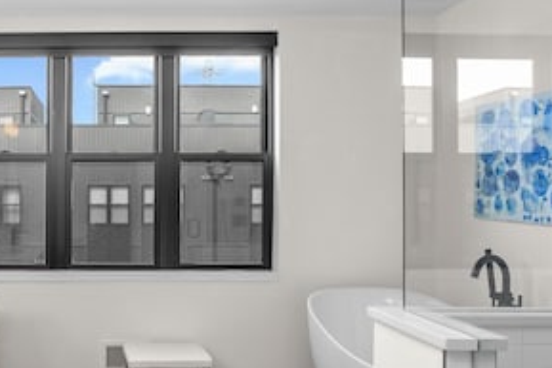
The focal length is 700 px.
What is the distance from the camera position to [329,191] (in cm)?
447

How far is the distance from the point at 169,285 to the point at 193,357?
2.11 ft

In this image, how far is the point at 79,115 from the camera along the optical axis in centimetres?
436

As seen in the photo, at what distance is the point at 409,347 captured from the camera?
209 cm

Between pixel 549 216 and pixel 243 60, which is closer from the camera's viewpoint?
pixel 549 216

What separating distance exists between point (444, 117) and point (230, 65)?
2.56 meters

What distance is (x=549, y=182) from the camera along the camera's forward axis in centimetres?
174

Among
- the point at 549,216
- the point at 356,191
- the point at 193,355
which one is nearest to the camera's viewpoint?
the point at 549,216

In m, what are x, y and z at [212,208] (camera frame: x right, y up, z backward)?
(-0.41, -0.16, -4.48)

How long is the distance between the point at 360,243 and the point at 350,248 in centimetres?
7

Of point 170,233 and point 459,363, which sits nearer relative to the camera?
point 459,363

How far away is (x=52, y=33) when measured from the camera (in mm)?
4240

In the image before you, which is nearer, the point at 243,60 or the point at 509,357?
the point at 509,357

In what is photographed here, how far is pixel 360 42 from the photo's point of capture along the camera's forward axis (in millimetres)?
4565

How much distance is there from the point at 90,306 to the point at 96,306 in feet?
0.12

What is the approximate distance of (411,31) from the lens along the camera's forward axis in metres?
2.44

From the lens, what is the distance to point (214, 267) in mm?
4422

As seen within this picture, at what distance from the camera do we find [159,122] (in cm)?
443

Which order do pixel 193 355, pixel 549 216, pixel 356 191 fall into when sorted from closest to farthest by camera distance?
pixel 549 216 < pixel 193 355 < pixel 356 191

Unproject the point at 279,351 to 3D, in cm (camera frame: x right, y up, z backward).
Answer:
(2, -105, -433)

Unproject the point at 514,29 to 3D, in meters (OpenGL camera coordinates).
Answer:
(0.58, 0.38, -1.91)

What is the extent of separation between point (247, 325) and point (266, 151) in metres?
1.11

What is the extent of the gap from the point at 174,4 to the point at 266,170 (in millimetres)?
1157
